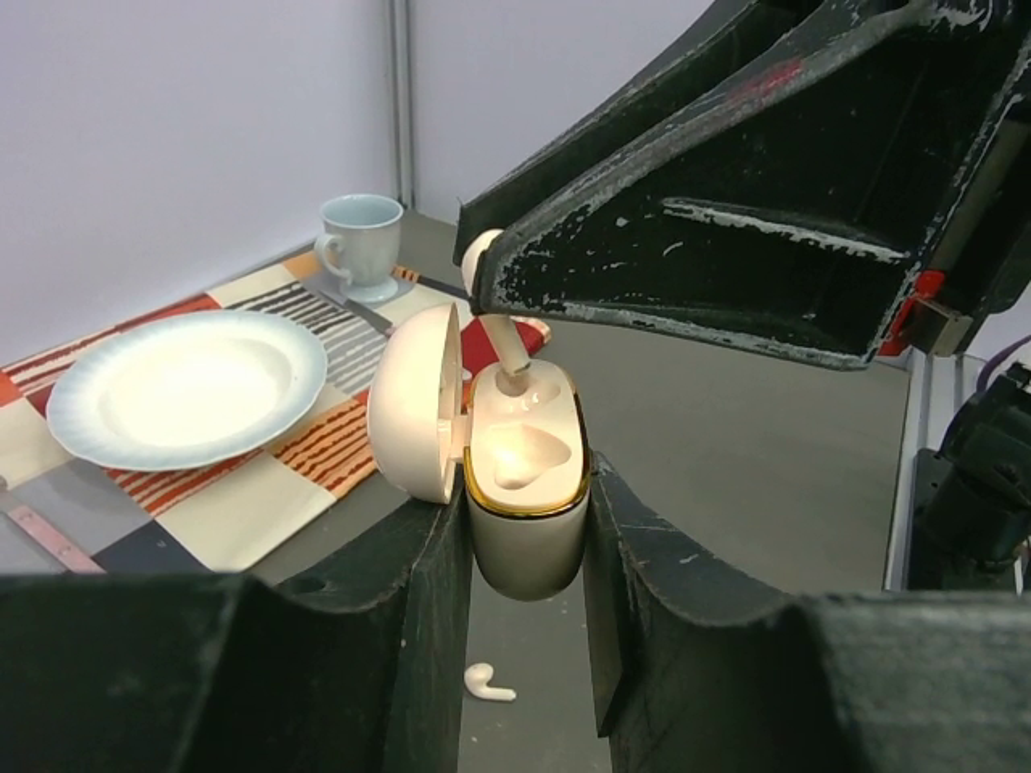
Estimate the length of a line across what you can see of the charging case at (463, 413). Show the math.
Actual size: about 4.9 cm
Opposite edges: (389, 338), (582, 533)
Size in pixels = sqrt((582 - 389)^2 + (533 - 338)^2) = 274 px
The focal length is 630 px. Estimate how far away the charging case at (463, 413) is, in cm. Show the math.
Distance from the camera = focal length * actual size / size in pixels = 630 * 4.9 / 274 = 11.3 cm
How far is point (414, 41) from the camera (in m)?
0.838
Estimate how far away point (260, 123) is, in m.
0.715
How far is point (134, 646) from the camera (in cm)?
3.3
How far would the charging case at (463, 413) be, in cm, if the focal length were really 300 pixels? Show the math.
Distance from the camera = focal length * actual size / size in pixels = 300 * 4.9 / 274 = 5.4 cm
